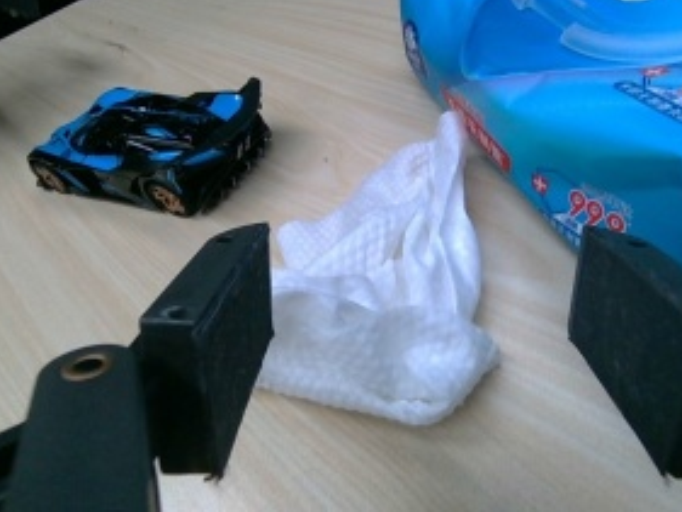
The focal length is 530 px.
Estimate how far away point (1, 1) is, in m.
0.35
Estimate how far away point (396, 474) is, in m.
0.14
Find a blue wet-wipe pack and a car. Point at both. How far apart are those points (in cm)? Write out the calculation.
Blue wet-wipe pack: at (658, 74), depth ≈ 14.9 cm
Car: at (158, 151), depth ≈ 24.1 cm
Offset in the image plane ≈ 17.9 cm
Depth offset = 24.1 − 14.9 = 9.2 cm
Total distance = √(offset in the image plane² + depth offset²) = √(17.9² + 9.2²) = 20.1 cm
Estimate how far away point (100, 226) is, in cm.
25.6
